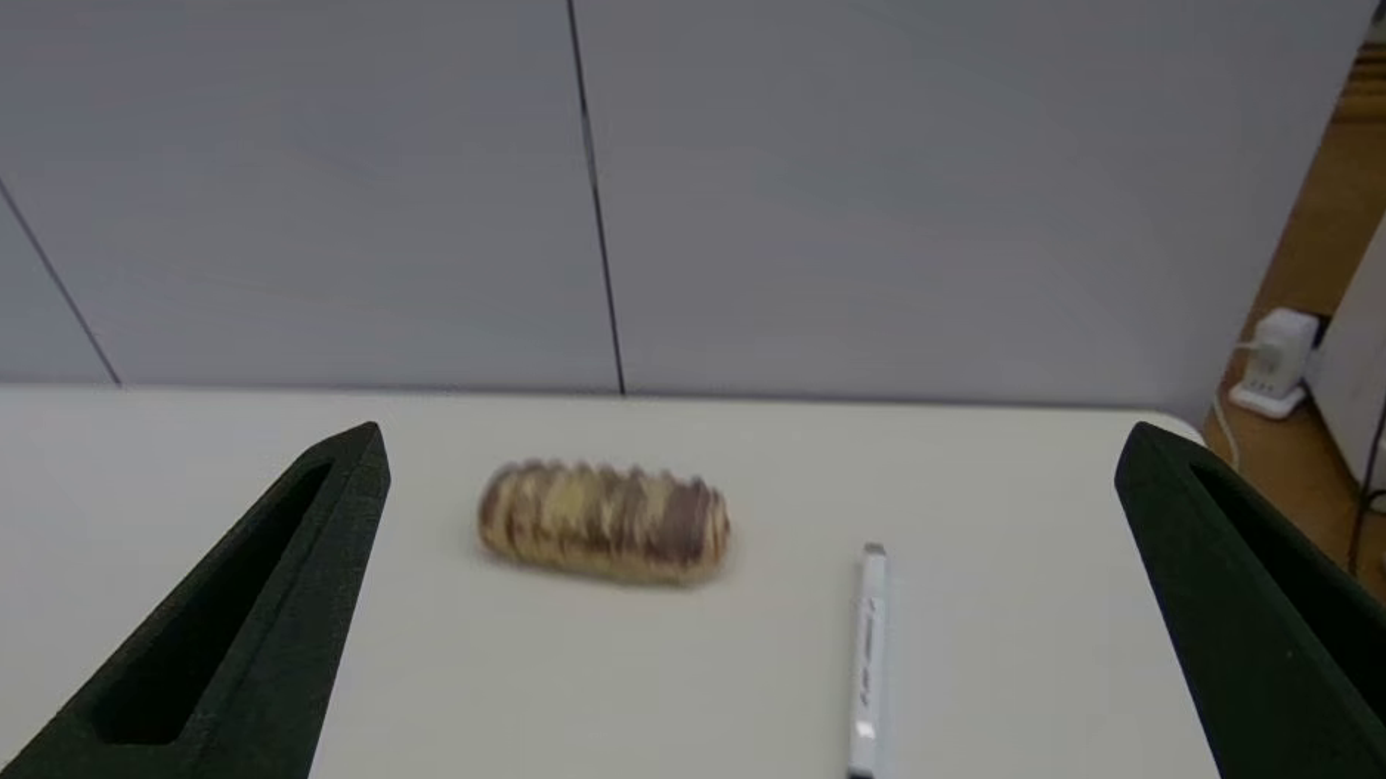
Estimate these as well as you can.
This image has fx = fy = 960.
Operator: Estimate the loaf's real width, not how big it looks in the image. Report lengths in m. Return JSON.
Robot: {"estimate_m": 0.069}
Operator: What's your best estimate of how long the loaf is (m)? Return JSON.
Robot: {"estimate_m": 0.152}
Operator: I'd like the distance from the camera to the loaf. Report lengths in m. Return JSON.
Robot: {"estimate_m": 0.561}
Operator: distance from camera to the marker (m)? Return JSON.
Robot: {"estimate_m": 0.521}
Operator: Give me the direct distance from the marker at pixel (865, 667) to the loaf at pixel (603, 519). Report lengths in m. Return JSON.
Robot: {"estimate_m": 0.170}
